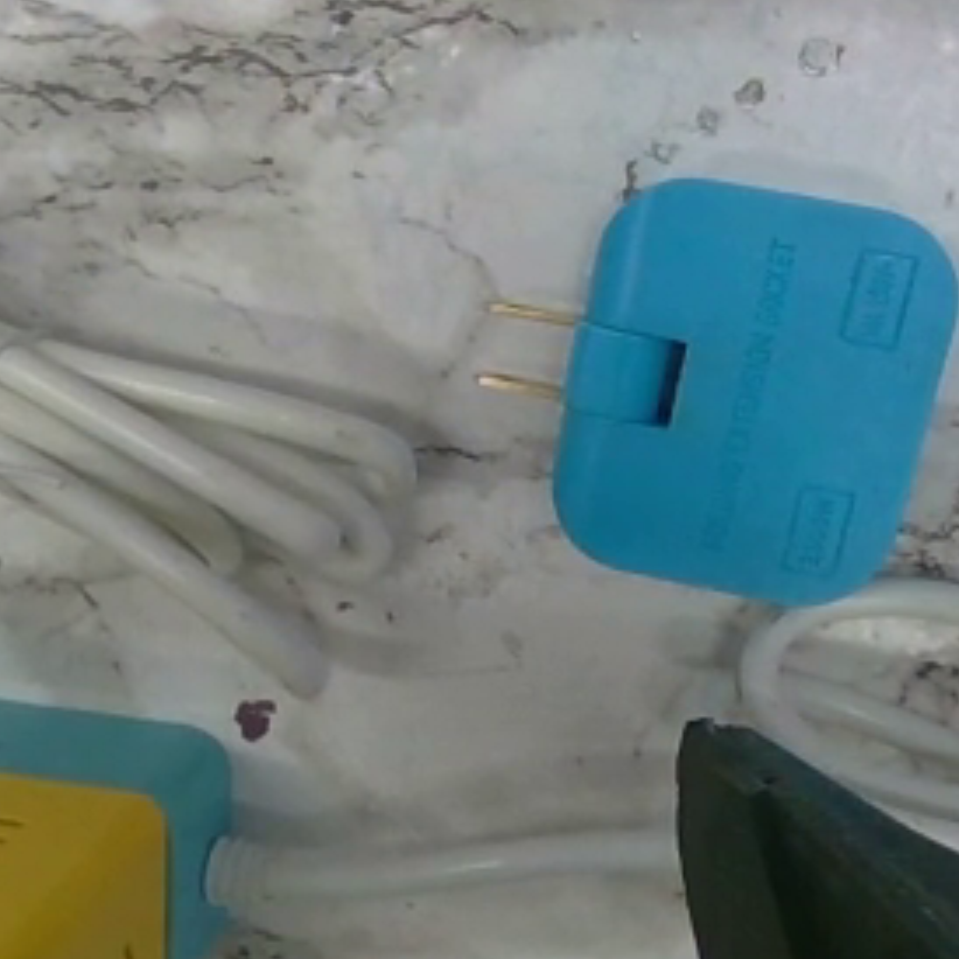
(1) Any idea how wide the blue adapter is in inches? Reply in plain English.
Solution: To fit around the blue adapter, the fingers should spread 2.3 inches.
(2) please estimate depth for the blue adapter
Answer in inches. Reply in plain English.
Solution: The distance from the camera to the blue adapter is 8.7 inches.
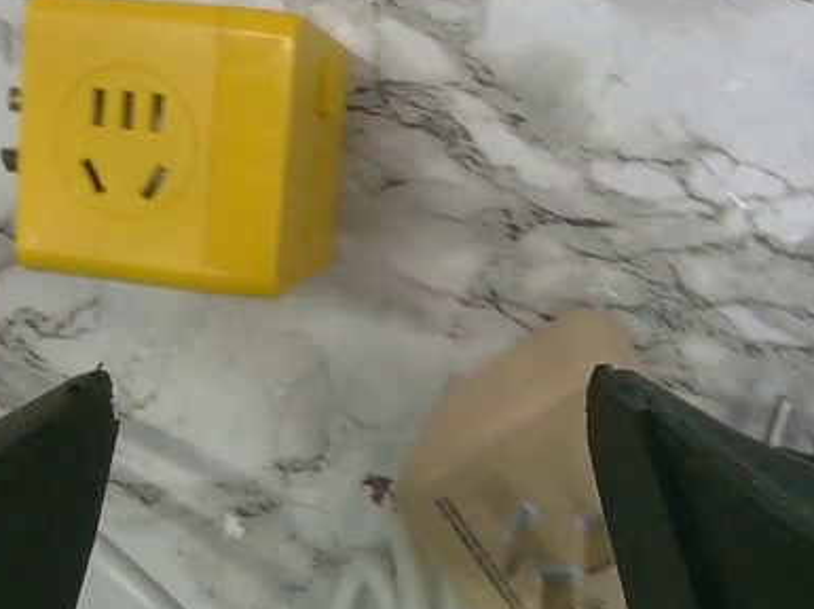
(3) Any idea how wide the yellow socket cube is in inches? Reply in plain English.
Solution: To fit around the yellow socket cube, the fingers should spread 3.0 inches.
(4) please estimate depth for the counter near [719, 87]
Answer in inches. Reply in plain English.
Solution: The distance from the camera to the counter is 8.2 inches.
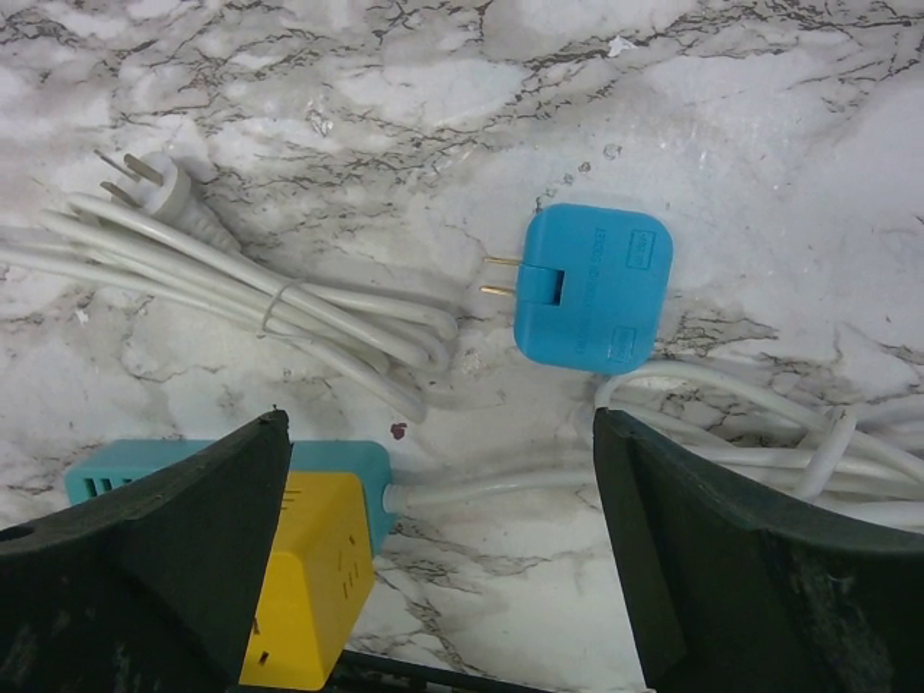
(5) Any idea how wide the blue plug is in inches? Reply in plain English.
Solution: To fit around the blue plug, the fingers should spread 2.3 inches.
(6) please estimate depth for the worktop
Answer in inches. Reply in plain English.
Solution: The distance from the camera to the worktop is 8.4 inches.
